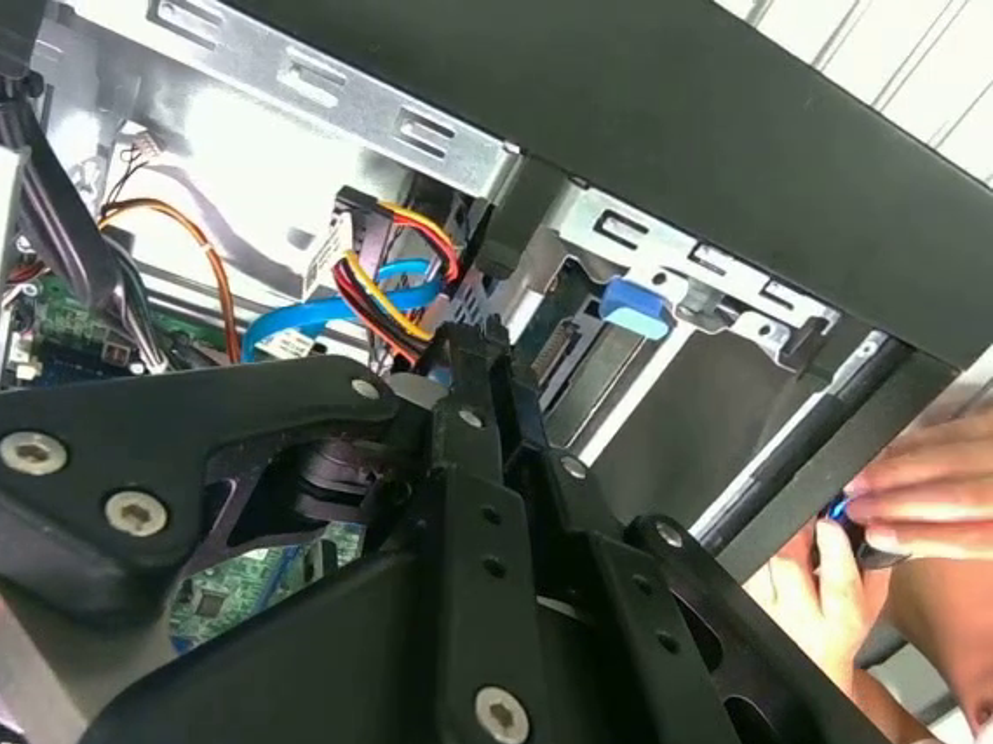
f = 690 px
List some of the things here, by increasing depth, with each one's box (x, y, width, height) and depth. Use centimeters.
1. green circuit board: [35, 275, 190, 77]; 30.2 cm
2. green circuit board: [171, 524, 191, 126]; 42.0 cm

